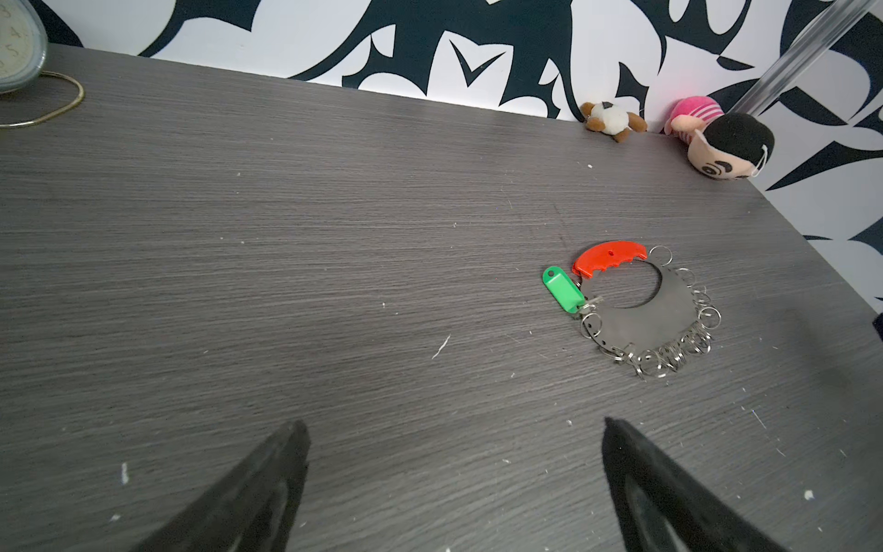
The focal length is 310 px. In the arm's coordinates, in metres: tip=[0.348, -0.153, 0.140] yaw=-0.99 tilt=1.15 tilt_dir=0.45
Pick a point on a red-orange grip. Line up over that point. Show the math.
Red-orange grip: at (611, 254)
Going straight down, the gripper lands at: (395, 483)
Error right in the image ≈ 0.227 m
Error up in the image ≈ 0.209 m
Image right, in the arm's axes = (cos(yaw), sin(yaw)) = (cos(-0.99), sin(-0.99)) = (0.549, -0.836)
Image up, in the arm's axes = (-sin(yaw), cos(yaw)) = (0.836, 0.549)
Move = error right · image right + error up · image up = 0.227 · (0.549, -0.836) + 0.209 · (0.836, 0.549) = (0.299, -0.075) m
Target = tip + move = (0.348, -0.153) + (0.299, -0.075) = (0.647, -0.228) m
Distance to move = √(0.299² + (-0.075)²) = 0.308 m
Lined up to begin with (within 0.02 m)? 0.308 ≥ 0.02, so no
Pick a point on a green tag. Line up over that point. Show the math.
Green tag: at (565, 292)
Going straight down, the gripper lands at: (395, 483)
Error right in the image ≈ 0.150 m
Error up in the image ≈ 0.147 m
Image right, in the arm's axes = (cos(yaw), sin(yaw)) = (cos(-0.99), sin(-0.99)) = (0.549, -0.836)
Image up, in the arm's axes = (-sin(yaw), cos(yaw)) = (0.836, 0.549)
Move = error right · image right + error up · image up = 0.150 · (0.549, -0.836) + 0.147 · (0.836, 0.549) = (0.205, -0.045) m
Target = tip + move = (0.348, -0.153) + (0.205, -0.045) = (0.553, -0.198) m
Distance to move = √(0.205² + (-0.045)²) = 0.210 m
Lined up to begin with (within 0.02 m)? 0.210 ≥ 0.02, so no
